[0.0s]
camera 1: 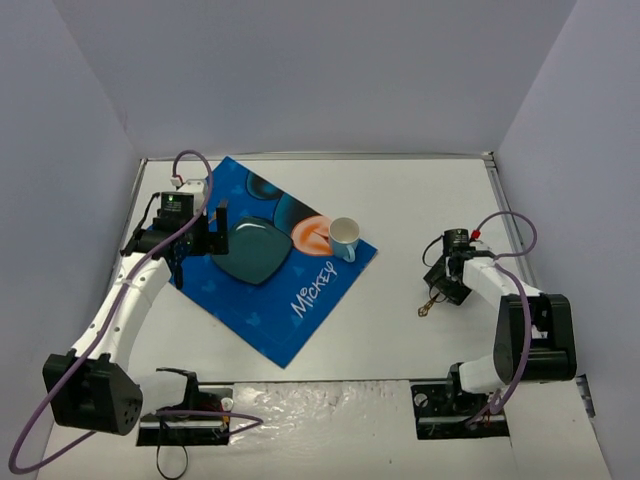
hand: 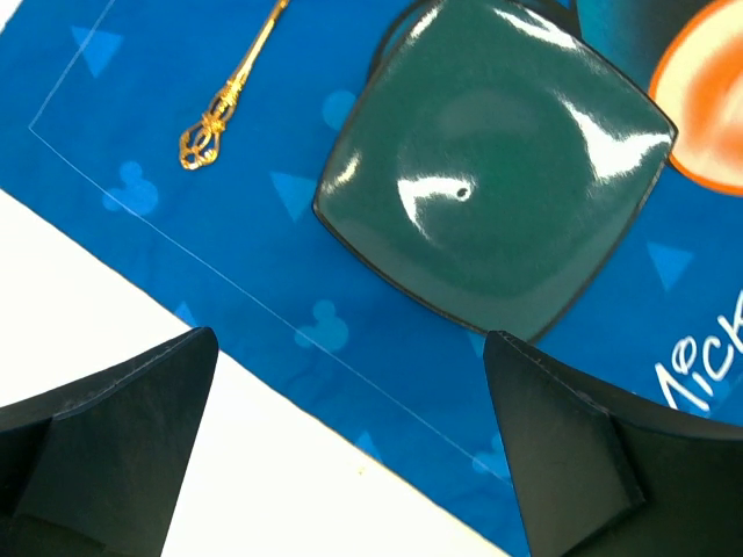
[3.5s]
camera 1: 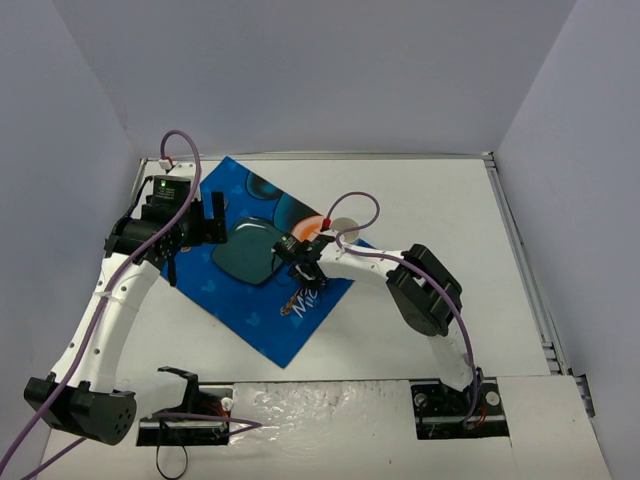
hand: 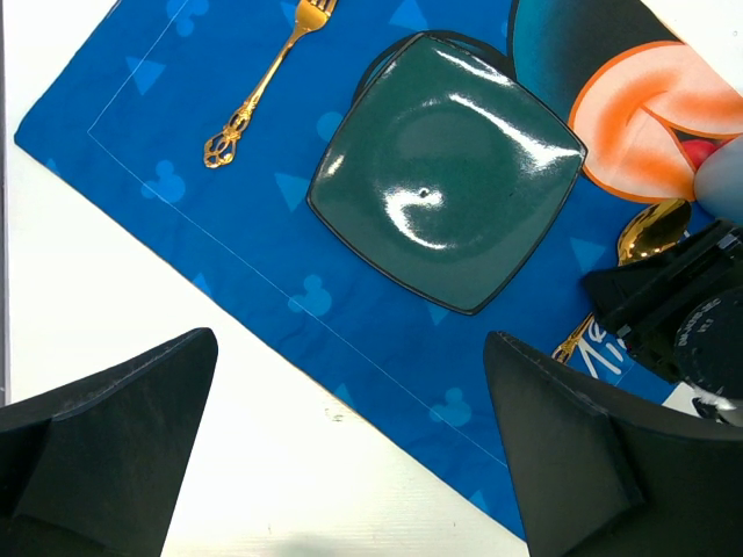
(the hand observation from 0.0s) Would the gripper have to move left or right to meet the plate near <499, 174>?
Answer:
right
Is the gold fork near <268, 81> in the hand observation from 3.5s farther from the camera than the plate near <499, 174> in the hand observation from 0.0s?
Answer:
yes
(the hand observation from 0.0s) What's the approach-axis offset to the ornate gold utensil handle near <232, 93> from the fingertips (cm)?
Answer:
19.7 cm
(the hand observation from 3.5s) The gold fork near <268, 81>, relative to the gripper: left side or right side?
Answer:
left
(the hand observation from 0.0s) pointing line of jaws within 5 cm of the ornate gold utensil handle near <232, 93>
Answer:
no
